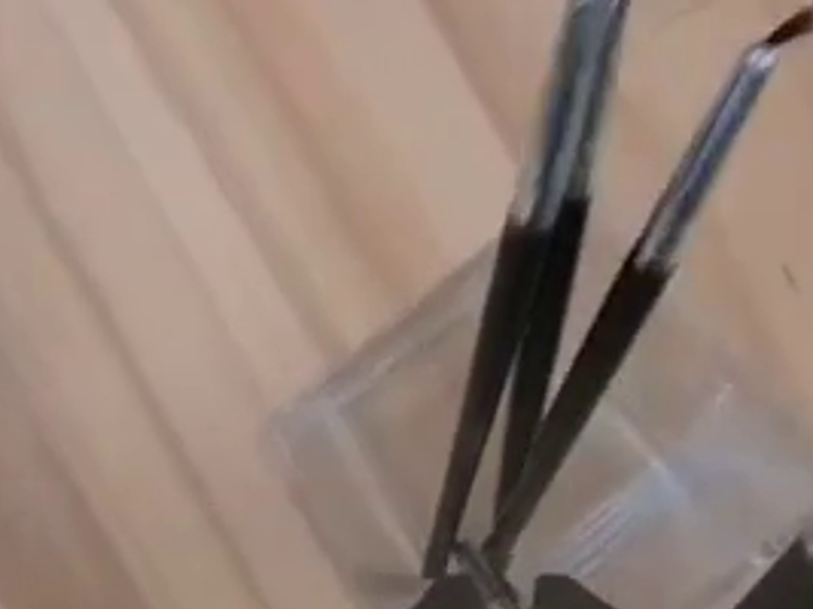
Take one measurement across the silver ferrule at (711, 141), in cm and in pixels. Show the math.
True span ≈ 5.3 cm
Edges: (648, 266), (761, 44)
Span in pixels = √((761 - 648)² + (266 - 44)²) = 249 px
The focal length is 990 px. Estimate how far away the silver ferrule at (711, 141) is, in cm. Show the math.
Depth = focal length × true span / span in pixels = 990 × 5.3 / 249 = 21.1 cm
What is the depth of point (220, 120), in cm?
20.9
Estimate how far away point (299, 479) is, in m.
0.216
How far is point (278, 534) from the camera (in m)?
0.217
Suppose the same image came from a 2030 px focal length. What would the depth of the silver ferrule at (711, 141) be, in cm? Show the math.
Depth = focal length × true span / span in pixels = 2030 × 5.3 / 249 = 43.2 cm
